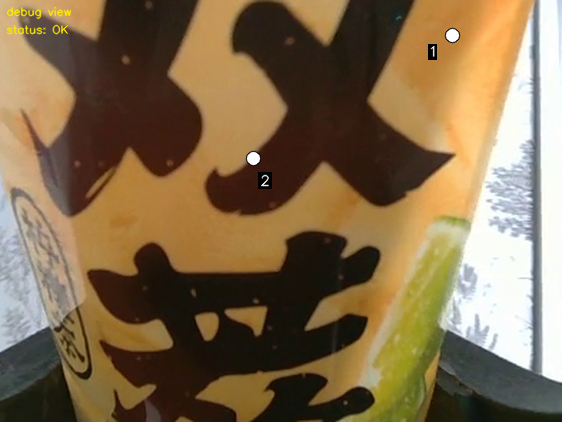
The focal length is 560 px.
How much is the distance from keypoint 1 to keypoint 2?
2.1 centimeters
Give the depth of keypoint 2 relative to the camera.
5.2 centimeters
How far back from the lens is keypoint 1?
5.0 centimeters
